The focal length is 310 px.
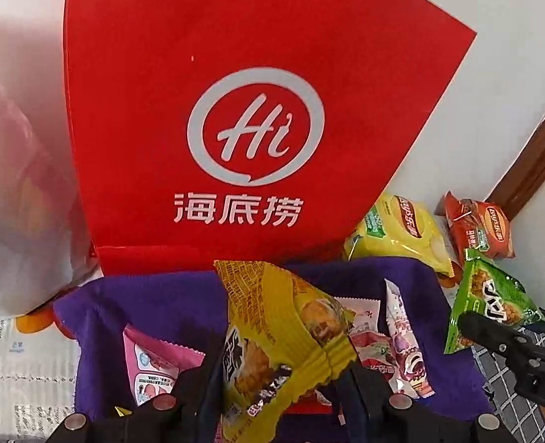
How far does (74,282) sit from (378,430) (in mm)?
263

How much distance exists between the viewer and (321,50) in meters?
0.15

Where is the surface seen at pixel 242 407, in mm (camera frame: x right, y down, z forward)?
(-9, 54, 78)

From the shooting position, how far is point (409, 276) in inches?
12.10

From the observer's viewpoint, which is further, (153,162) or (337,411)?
(337,411)

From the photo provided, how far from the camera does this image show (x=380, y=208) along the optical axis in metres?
0.35

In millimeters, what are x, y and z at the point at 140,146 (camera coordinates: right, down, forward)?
(-78, -47, 166)

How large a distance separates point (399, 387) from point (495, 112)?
43.3 centimetres

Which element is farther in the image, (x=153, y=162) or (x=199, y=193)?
(x=199, y=193)

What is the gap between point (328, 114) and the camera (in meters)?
0.18

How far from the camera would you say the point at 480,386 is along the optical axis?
0.22m

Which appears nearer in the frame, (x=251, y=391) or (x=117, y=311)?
(x=251, y=391)

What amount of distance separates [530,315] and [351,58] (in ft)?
0.65

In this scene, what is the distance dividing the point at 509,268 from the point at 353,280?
0.51 metres

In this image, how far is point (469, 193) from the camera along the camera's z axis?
1.673 ft

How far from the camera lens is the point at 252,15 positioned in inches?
4.94

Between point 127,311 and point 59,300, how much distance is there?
56 millimetres

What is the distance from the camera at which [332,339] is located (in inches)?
2.73

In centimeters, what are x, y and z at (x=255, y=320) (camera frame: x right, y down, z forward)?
(-0.5, 2.9, 8.7)

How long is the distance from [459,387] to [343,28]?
31.5 cm

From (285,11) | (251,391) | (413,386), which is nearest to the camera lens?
(251,391)

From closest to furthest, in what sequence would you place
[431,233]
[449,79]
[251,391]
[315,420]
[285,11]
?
[251,391] → [285,11] → [449,79] → [315,420] → [431,233]

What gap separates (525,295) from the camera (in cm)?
16.0
